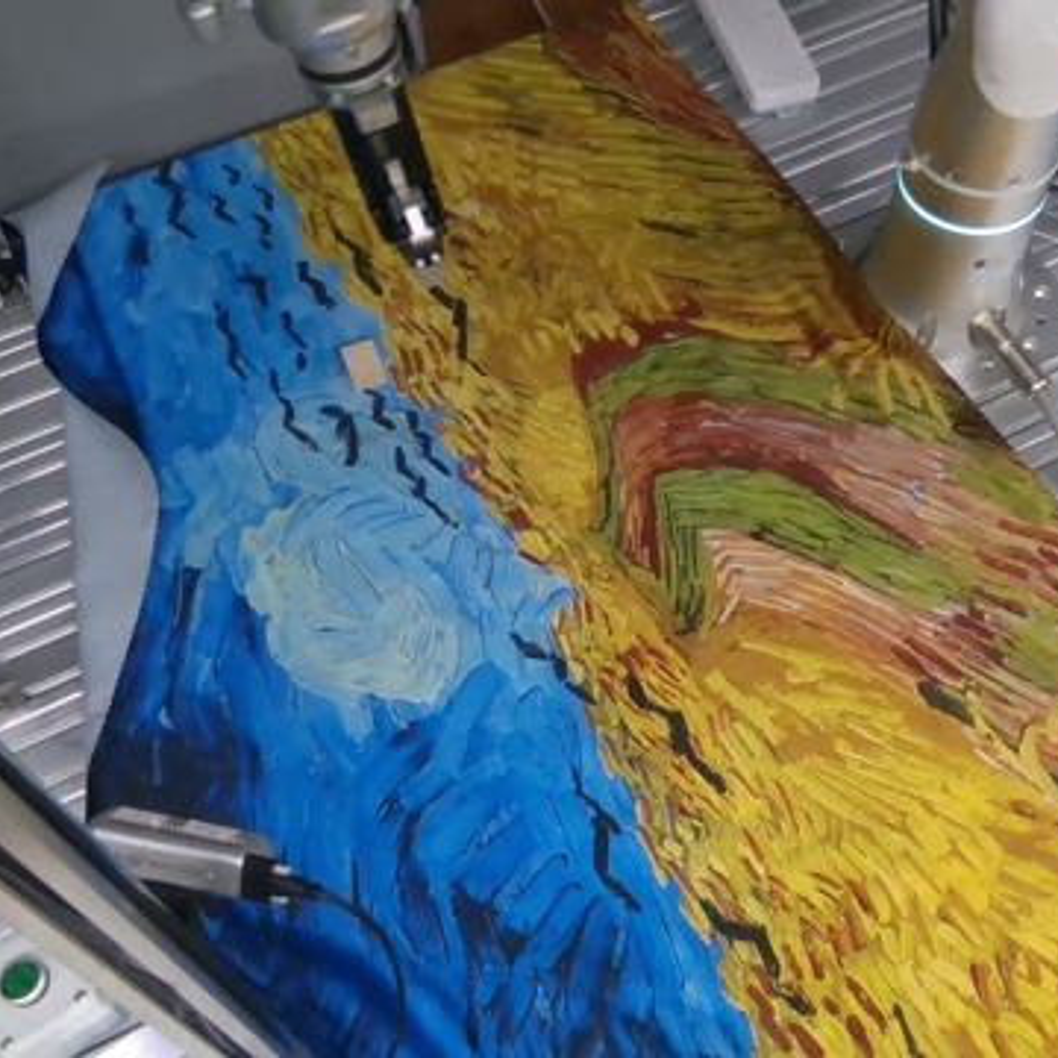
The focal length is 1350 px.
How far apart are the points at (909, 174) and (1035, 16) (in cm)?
21.1
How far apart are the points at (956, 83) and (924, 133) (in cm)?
6.5
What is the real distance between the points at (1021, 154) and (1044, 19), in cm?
13.2
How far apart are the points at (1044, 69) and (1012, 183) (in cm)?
11.5
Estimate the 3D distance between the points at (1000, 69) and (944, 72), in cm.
6.5
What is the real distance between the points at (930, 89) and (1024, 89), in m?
0.089
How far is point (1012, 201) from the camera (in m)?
1.072
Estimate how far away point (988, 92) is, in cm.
98.0
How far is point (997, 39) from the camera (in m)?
0.927
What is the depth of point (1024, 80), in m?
0.961
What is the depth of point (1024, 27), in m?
0.915
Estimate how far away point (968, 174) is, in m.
1.051
